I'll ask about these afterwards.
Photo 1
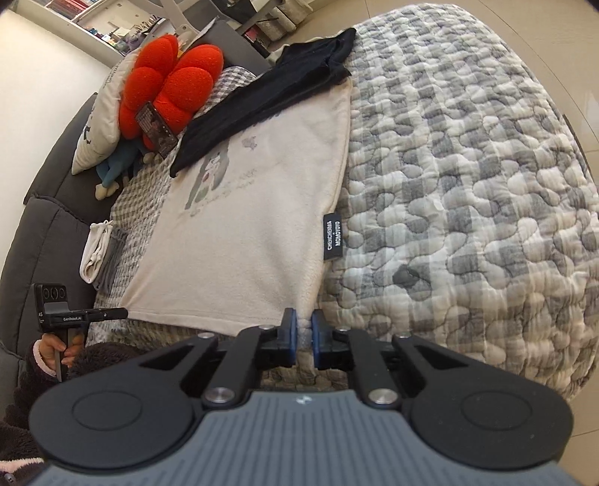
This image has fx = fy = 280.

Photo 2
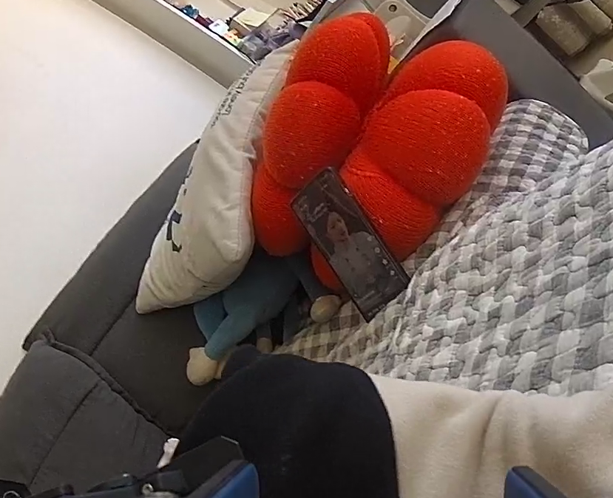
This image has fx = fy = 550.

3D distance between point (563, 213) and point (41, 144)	1.289 meters
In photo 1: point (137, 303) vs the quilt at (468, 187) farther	Point (137, 303)
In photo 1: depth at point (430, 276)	0.159 meters
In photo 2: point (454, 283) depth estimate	0.442 meters
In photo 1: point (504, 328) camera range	0.124 meters
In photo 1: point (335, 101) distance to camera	0.280 meters
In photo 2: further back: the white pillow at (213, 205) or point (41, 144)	Point (41, 144)
